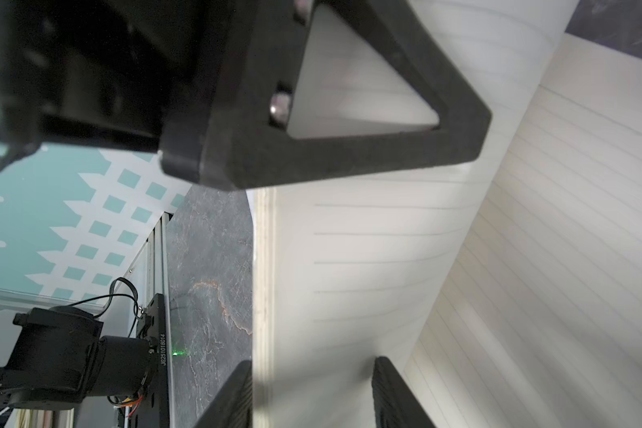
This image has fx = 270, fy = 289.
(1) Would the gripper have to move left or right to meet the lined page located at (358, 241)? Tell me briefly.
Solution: Hmm, right.
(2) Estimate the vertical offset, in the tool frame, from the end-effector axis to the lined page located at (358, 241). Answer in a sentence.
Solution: Moving 4.5cm up aligns it.
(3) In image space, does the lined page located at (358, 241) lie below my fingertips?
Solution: No.
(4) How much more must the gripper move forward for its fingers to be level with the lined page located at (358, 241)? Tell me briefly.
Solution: Approx. 1.3cm.
